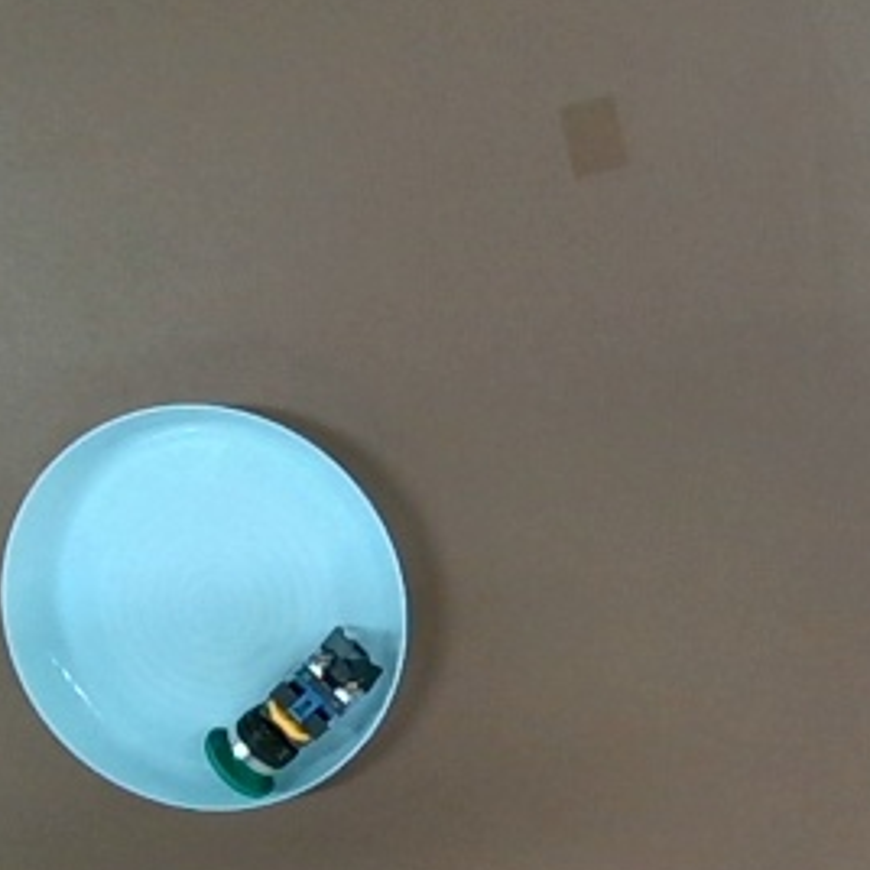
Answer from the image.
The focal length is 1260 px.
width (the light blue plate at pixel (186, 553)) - 18.6cm
